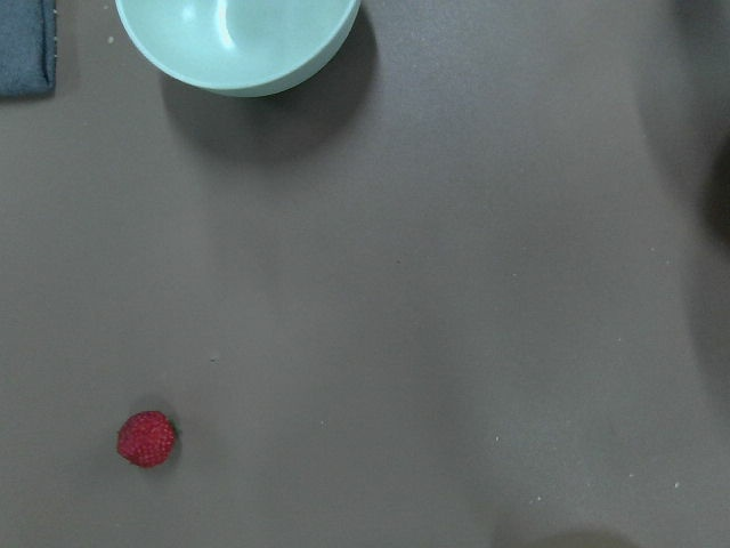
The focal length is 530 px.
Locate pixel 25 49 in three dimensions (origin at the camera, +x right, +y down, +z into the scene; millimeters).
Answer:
(-214, -140, 329)

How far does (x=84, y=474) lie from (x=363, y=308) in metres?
0.203

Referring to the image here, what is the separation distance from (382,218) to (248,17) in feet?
0.480

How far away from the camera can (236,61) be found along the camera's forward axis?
0.313m

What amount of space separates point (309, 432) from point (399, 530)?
7.5 cm

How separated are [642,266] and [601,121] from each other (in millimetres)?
84

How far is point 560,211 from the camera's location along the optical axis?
295 mm

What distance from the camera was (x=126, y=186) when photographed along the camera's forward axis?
12.99 inches

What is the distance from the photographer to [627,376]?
28.8 cm

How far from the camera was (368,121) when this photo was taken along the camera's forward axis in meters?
0.311

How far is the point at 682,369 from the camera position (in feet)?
0.934

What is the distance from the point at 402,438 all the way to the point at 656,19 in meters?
0.275

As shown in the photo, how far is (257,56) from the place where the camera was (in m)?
0.315

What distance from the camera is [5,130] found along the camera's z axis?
342 millimetres

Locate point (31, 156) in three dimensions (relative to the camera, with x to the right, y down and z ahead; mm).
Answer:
(-216, -74, 339)

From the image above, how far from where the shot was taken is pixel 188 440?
12.57 inches

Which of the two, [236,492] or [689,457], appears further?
[236,492]

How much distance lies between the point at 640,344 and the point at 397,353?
5.24 inches

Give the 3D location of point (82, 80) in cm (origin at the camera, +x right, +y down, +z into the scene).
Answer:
(-18.1, -12.2, 33.6)

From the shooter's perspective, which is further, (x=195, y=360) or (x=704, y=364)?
(x=195, y=360)

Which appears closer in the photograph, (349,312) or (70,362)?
(349,312)
